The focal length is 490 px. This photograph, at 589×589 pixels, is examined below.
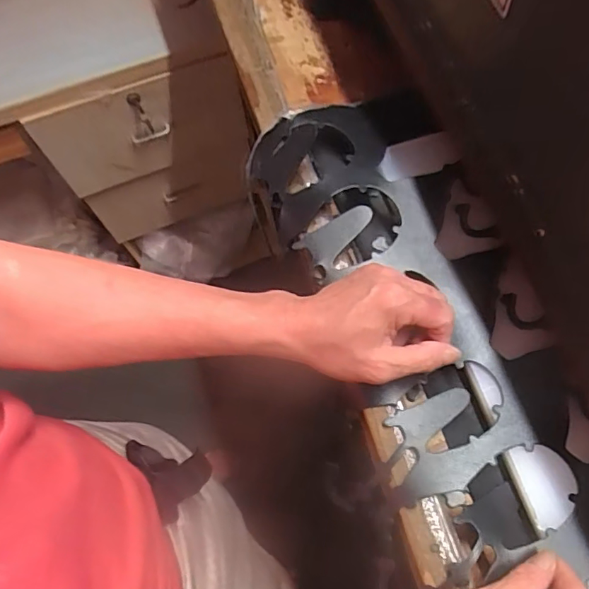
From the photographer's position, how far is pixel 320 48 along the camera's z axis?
0.579 metres

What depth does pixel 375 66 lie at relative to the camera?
557mm

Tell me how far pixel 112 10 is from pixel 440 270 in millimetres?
829

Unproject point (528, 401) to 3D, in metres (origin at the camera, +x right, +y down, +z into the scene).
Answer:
(0.183, 0.084, 0.359)

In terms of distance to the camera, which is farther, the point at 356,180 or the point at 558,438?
the point at 356,180

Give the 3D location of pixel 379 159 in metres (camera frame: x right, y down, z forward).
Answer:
(0.082, -0.120, 0.483)

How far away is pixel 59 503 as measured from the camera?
0.291 metres

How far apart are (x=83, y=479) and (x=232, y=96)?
783mm

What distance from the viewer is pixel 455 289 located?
1.333 feet

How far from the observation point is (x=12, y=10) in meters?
1.027

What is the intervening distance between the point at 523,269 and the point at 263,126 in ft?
0.922

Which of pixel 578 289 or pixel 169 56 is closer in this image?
pixel 578 289

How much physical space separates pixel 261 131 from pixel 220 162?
609 mm

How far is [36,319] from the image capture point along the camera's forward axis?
350 mm

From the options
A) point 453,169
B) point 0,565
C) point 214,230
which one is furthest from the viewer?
point 214,230

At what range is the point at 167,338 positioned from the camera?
1.182 ft

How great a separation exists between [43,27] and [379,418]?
3.170 feet

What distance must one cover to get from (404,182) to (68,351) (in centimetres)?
30.4

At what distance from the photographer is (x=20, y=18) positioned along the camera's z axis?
3.337 ft

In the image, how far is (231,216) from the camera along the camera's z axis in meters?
1.321

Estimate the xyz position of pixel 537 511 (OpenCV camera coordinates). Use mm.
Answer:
(178, 158, 321)

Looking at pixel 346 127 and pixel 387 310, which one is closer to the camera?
pixel 387 310

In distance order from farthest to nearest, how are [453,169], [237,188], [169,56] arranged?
[237,188], [169,56], [453,169]
